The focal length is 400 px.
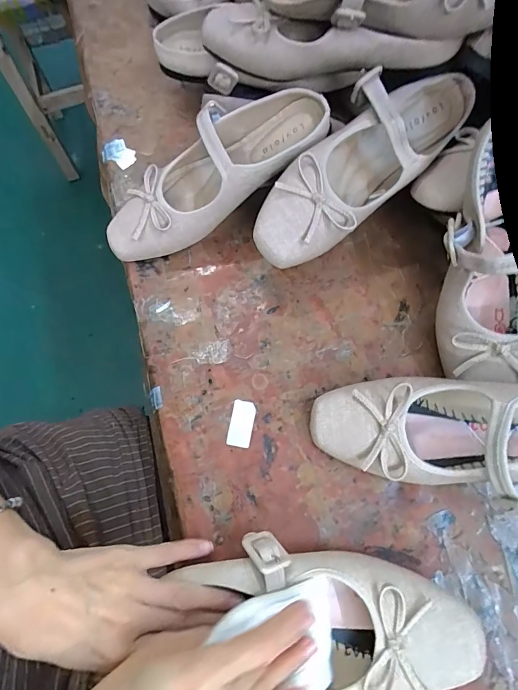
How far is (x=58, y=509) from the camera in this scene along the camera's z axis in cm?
36.9

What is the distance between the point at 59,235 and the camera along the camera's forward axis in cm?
133.0

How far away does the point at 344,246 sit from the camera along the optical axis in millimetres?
415

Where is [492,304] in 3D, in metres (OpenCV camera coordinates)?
(0.201, -0.035, 0.344)

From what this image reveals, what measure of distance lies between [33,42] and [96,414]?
1.268 meters

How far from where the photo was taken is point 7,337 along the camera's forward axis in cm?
128.5

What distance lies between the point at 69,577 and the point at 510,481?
310 millimetres

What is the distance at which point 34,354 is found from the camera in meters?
1.282

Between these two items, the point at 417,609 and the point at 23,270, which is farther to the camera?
the point at 23,270

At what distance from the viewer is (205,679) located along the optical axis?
0.733ft

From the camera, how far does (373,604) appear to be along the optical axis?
0.282 metres

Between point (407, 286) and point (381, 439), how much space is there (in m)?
0.167

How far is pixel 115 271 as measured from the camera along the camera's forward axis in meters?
1.261

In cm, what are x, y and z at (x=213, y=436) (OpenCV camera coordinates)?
(-4.1, 8.2, 35.7)

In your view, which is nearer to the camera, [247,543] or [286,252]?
[247,543]

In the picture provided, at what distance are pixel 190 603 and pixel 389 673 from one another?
0.143 m

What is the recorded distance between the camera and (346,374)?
1.218 ft

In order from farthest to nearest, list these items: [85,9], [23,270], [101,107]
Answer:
[23,270], [85,9], [101,107]

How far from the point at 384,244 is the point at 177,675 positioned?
15.21 inches

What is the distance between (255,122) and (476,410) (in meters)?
0.331

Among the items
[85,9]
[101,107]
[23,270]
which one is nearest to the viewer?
[101,107]

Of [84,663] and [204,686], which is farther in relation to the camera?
[84,663]

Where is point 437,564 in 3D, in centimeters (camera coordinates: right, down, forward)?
(14.3, 17.5, 31.9)
